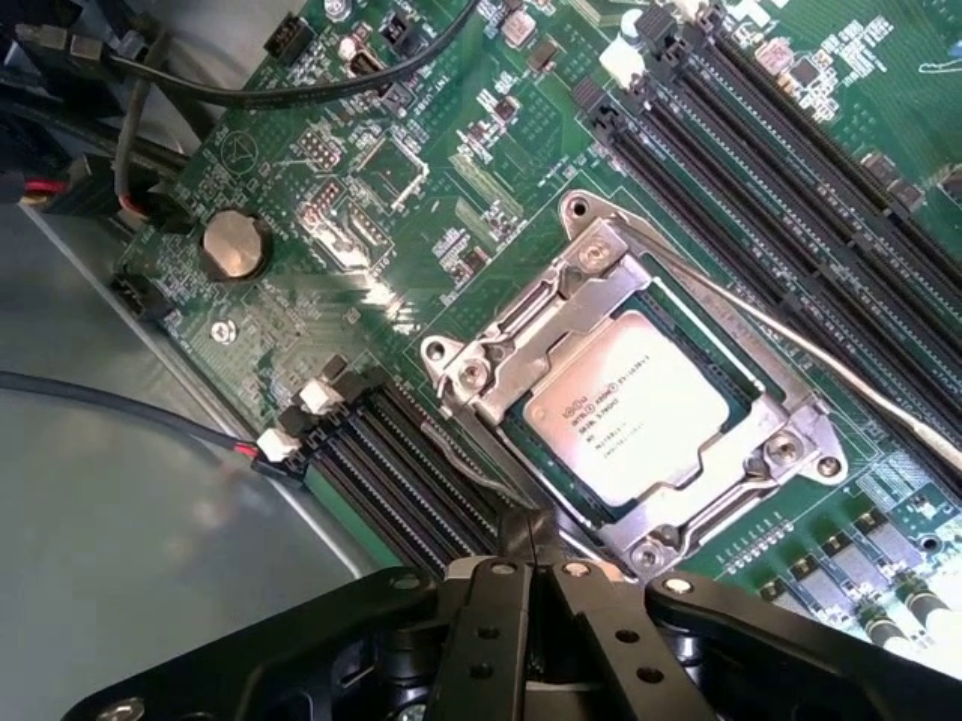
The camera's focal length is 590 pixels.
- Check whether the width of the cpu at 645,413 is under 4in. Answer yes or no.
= Yes.
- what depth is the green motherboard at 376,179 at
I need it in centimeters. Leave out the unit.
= 16.9
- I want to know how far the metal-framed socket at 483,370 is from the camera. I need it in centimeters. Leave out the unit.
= 16.4
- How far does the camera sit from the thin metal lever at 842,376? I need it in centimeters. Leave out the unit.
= 14.5
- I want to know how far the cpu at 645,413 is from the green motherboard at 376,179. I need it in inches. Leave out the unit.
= 3.9
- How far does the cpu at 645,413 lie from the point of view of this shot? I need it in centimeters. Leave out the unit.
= 15.5
